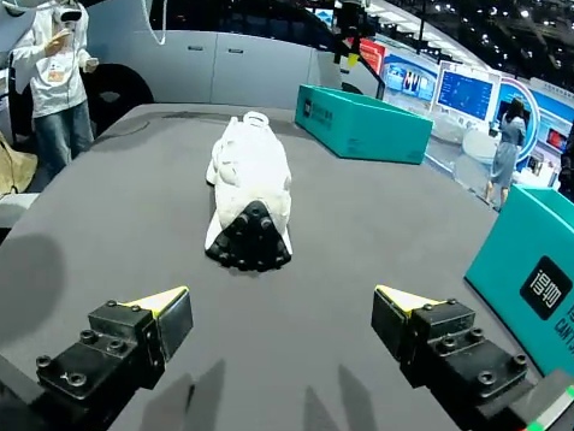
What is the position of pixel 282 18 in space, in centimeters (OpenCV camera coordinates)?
(-4.2, -211.5, 215.9)

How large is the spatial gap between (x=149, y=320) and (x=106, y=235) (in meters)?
0.232

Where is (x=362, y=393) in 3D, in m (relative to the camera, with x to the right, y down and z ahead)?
(0.058, 0.136, 0.154)

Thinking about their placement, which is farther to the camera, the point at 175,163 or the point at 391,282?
the point at 175,163

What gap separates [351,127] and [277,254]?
0.424m

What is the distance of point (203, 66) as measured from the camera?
2161 mm

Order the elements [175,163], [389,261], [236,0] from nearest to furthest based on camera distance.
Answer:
[389,261], [175,163], [236,0]

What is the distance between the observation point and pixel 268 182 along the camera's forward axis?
0.223m

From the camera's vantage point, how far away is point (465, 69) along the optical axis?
4.697m

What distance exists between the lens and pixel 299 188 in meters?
0.426

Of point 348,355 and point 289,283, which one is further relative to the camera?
point 289,283

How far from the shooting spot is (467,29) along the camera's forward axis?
3.766m

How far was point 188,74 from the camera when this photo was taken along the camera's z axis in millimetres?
2150

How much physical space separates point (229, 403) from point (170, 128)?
2.256ft

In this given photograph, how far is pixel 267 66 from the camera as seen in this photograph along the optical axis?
7.750 feet

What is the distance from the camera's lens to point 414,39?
5114 millimetres

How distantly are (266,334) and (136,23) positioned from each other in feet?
9.359
